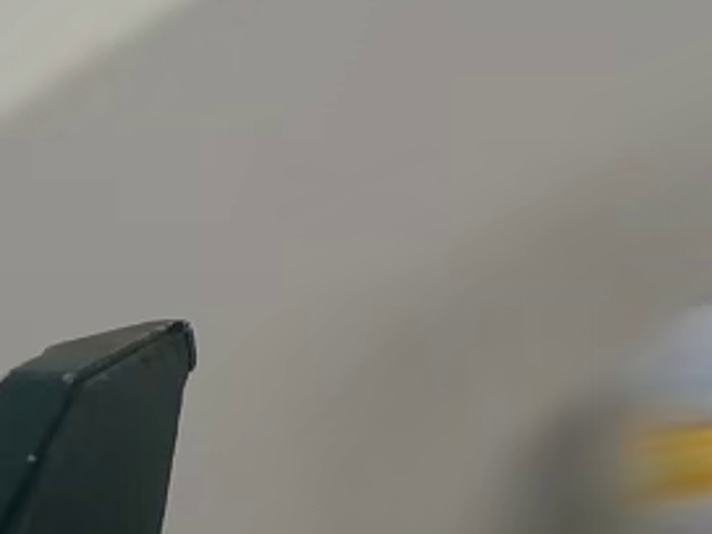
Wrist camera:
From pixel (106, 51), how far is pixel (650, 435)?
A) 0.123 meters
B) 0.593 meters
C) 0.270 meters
C)
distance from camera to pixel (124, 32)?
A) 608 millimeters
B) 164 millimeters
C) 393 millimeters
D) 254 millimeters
C)
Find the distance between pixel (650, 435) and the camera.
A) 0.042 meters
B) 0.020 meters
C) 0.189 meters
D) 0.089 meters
C)
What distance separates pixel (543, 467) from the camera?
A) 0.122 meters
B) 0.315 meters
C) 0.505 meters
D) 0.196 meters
D)
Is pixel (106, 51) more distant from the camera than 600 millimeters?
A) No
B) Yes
A)
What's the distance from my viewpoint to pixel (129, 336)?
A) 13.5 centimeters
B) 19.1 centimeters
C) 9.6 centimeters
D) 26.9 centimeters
C)
